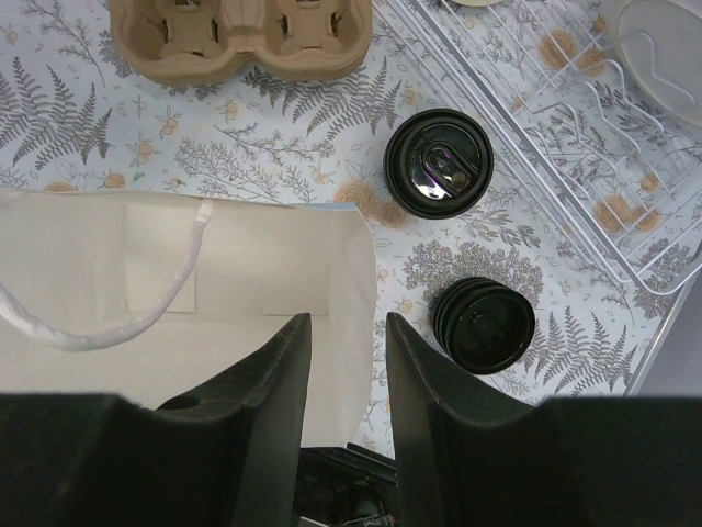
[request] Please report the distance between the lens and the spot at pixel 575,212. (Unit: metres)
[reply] 0.462 metres
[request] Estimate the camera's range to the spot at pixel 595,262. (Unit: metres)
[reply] 0.469 metres
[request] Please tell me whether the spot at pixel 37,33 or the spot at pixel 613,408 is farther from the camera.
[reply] the spot at pixel 37,33
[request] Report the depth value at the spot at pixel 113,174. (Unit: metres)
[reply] 0.423 metres
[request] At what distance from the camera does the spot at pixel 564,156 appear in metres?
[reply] 0.456 metres
